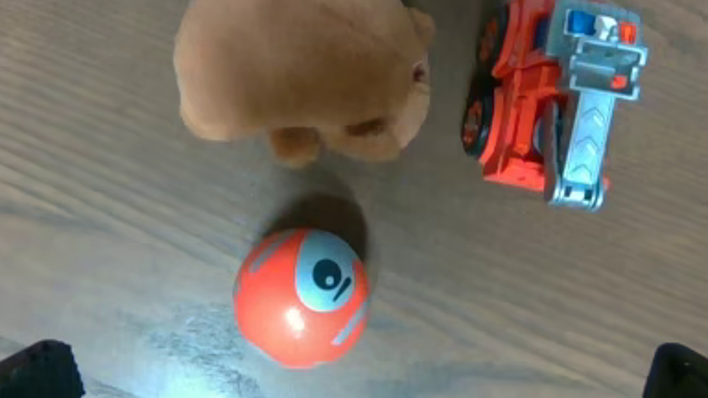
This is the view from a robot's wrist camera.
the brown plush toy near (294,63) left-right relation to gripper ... Left.
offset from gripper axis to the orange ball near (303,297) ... Left 2cm, then down 8cm.
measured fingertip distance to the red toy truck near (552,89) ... 18cm.
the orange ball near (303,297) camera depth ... 23cm.
